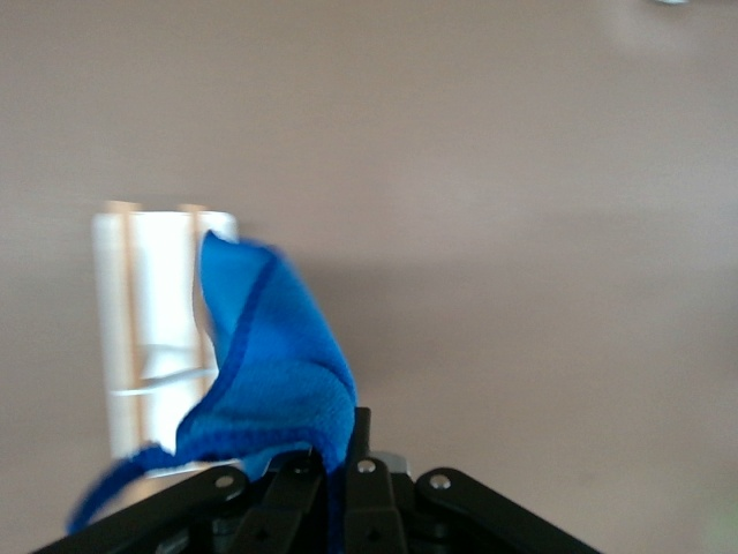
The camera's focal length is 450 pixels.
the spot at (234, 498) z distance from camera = 4.2 inches
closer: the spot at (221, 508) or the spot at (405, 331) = The spot at (221, 508)
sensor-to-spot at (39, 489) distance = 15.1 inches
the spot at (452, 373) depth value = 20.6 inches
